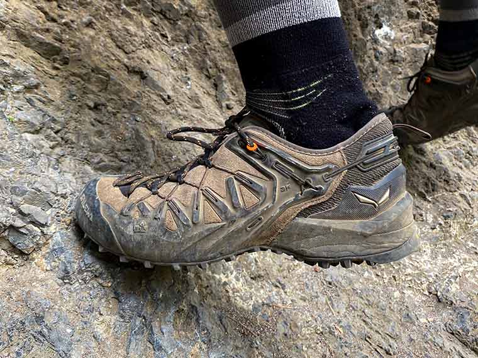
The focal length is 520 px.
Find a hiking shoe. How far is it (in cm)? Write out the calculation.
Pixel: (260, 202)
Endpoints: (76, 212), (408, 195)
Size in pixels = √((408 − 76)² + (212 − 195)²) = 332 px
True size ≈ 29.1 cm
Distance = focal length × true size / size in pixels = 520 × 29.1 / 332 = 45.6 cm
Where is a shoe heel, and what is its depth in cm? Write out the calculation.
Pixel: (355, 237)
Endpoints: (274, 244), (416, 230)
Size in pixels = √((416 − 274)² + (244 − 230)²) = 143 px
True size ≈ 12.7 cm
Distance = focal length × true size / size in pixels = 520 × 12.7 / 143 = 46.2 cm
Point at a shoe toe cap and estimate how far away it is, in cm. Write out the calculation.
Pixel: (95, 218)
Endpoints: (84, 187), (109, 250)
Size in pixels = √((109 − 84)² + (250 − 187)²) = 68 px
True size ≈ 6.0 cm
Distance = focal length × true size / size in pixels = 520 × 6.0 / 68 = 45.9 cm
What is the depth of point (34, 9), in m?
0.599
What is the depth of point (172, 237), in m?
0.451
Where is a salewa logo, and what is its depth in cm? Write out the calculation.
Pixel: (372, 201)
Endpoints: (357, 200), (389, 198)
Size in pixels = √((389 − 357)² + (200 − 198)²) = 32 px
True size ≈ 2.8 cm
Distance = focal length × true size / size in pixels = 520 × 2.8 / 32 = 45.5 cm
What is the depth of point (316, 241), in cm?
46.2
